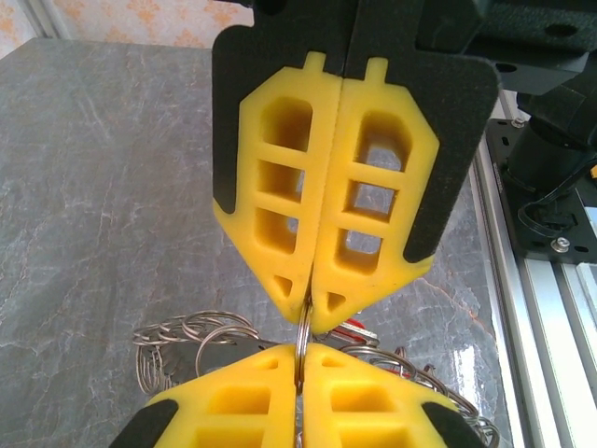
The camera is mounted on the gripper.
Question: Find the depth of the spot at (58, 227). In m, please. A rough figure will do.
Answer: Close to 0.35m.

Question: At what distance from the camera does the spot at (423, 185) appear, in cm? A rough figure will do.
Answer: 7cm from the camera.

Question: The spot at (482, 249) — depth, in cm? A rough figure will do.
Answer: Looks like 33cm.

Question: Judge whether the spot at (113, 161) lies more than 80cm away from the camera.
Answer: No.

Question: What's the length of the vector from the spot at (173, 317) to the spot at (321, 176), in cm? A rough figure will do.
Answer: About 25cm, straight-line.

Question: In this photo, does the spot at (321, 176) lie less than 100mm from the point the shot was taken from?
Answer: Yes.

